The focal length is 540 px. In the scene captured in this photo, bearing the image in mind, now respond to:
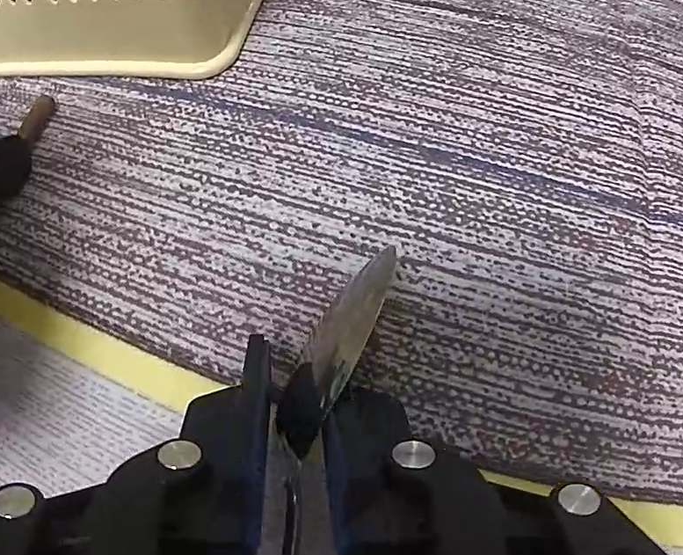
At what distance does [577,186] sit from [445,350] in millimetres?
67

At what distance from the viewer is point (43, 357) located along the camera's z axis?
13.2 centimetres

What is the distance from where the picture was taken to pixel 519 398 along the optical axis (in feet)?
0.414

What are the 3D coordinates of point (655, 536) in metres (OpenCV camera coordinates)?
(0.078, 0.066, 0.107)

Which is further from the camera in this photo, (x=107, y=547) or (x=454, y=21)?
(x=454, y=21)

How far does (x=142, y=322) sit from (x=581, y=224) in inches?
4.97

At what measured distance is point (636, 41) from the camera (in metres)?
0.182

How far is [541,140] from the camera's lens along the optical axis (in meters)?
0.161

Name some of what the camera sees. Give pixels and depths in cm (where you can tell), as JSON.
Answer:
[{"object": "purple striped cloth", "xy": [555, 69], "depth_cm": 17.5}, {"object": "metal spoon", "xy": [352, 324]}]

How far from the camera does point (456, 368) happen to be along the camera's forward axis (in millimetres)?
130

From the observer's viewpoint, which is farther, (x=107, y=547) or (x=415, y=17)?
(x=415, y=17)

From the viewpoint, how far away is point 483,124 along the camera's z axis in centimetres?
16.4

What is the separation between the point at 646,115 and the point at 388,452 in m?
0.155

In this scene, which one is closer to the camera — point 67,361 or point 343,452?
point 343,452

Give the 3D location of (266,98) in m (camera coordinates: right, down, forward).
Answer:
(-0.025, -0.059, 0.172)

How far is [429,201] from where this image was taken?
15.2 centimetres

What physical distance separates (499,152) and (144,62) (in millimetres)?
129

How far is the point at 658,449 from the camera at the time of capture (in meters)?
0.116
